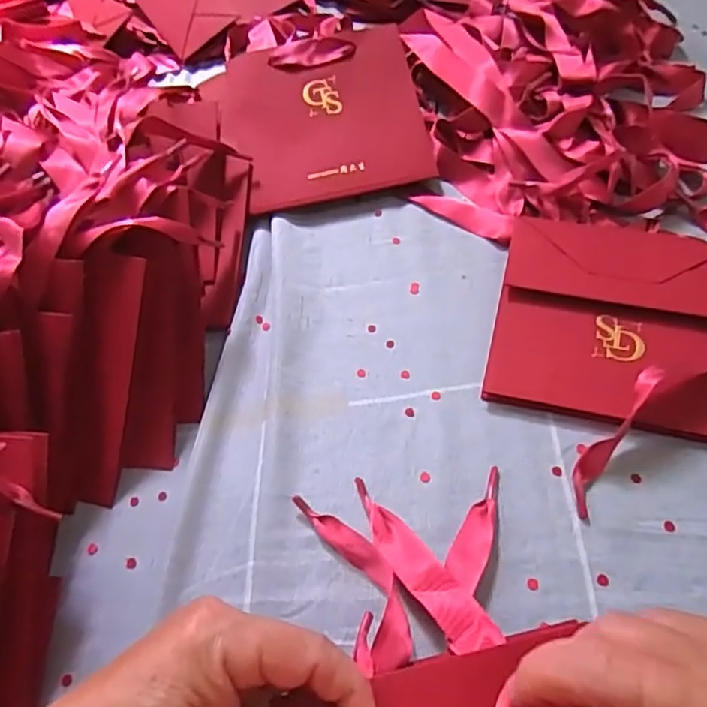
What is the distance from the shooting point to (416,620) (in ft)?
0.926

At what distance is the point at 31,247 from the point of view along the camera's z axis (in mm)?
319

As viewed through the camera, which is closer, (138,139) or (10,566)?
(10,566)

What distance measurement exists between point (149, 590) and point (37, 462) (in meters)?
0.085

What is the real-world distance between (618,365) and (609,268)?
0.067 m

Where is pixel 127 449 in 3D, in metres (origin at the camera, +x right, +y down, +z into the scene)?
(-0.125, 0.053, 0.333)

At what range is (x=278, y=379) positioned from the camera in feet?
1.181

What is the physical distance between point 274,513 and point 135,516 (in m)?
0.078

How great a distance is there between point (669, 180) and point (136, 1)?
1.794ft

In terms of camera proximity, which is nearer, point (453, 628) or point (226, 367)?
point (453, 628)

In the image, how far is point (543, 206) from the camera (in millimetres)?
417

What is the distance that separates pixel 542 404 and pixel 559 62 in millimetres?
285

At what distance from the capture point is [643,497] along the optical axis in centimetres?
30.7

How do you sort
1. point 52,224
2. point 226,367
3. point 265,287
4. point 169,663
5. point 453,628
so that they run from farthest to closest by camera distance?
point 265,287 > point 226,367 > point 52,224 > point 453,628 > point 169,663

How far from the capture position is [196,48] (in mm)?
584

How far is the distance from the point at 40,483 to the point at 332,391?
15.9 cm

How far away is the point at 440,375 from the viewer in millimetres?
360

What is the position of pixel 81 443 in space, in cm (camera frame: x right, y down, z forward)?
(-14.5, 4.8, 32.0)

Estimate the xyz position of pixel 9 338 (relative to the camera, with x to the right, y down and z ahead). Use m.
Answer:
(-0.164, -0.007, 0.286)

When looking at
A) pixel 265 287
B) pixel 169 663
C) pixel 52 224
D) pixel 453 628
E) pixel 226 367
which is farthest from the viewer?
pixel 265 287

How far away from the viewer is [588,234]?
395 mm

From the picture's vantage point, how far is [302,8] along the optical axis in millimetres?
618
